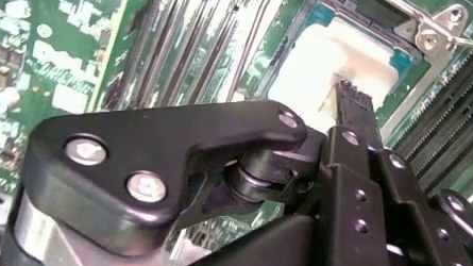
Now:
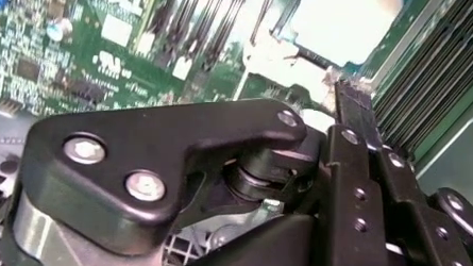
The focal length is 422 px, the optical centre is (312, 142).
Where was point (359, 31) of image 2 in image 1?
hidden
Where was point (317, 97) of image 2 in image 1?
hidden
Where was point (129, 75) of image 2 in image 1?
hidden
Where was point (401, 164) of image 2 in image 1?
on the gripper
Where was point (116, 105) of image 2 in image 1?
hidden
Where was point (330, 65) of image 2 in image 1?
hidden
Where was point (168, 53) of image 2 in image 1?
hidden
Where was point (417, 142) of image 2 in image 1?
hidden
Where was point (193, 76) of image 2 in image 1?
hidden
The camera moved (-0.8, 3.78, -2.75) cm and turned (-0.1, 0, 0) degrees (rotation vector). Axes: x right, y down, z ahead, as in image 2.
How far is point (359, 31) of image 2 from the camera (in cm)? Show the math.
Same point in image 1: hidden, so can't triangulate
Depth ≈ 20.5 cm
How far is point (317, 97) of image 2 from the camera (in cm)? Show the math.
Same point in image 1: hidden, so can't triangulate
Depth ≈ 23.1 cm
